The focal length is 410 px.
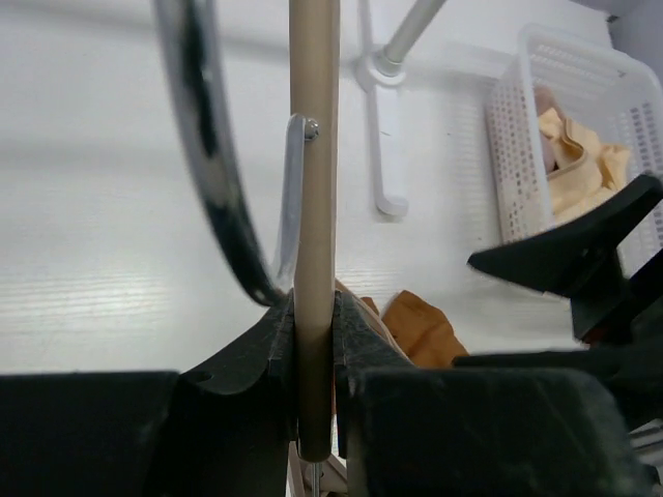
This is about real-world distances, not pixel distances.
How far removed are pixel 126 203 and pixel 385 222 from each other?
26.4cm

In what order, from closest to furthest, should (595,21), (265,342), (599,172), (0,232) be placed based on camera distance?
1. (265,342)
2. (0,232)
3. (599,172)
4. (595,21)

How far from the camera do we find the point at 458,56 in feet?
1.852

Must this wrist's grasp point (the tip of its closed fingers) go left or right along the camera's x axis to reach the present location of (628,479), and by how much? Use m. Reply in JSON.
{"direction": "right", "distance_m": 0.027}

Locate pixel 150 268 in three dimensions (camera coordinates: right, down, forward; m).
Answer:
(-0.163, 0.013, 0.358)

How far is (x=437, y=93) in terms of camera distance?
534mm

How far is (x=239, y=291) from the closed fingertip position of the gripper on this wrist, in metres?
0.248

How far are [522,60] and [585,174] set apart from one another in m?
0.173

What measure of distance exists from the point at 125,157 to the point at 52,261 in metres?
0.110

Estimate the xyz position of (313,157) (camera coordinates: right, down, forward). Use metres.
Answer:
(-0.005, -0.023, 0.097)

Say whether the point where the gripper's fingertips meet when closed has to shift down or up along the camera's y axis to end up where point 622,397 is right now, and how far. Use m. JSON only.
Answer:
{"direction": "down", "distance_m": 0.048}

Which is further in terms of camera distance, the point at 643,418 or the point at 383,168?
the point at 383,168

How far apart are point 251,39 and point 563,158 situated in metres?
0.426

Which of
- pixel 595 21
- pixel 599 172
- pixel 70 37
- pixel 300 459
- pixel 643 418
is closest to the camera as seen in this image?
pixel 300 459

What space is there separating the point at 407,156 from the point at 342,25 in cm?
18.2

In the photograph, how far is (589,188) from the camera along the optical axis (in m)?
0.524

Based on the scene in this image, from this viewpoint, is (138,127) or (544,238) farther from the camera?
(138,127)

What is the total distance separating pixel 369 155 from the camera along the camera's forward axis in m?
0.471

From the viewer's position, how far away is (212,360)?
0.086 meters

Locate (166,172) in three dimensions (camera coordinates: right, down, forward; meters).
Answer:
(-0.158, -0.077, 0.380)

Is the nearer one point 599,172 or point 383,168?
point 383,168

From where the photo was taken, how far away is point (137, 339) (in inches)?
13.47

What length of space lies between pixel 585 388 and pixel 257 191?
397 mm

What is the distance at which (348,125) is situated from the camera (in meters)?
0.469

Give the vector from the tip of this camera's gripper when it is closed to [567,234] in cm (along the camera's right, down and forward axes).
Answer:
(15.9, -2.9, 11.6)

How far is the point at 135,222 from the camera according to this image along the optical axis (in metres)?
0.361

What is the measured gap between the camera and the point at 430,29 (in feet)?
1.819
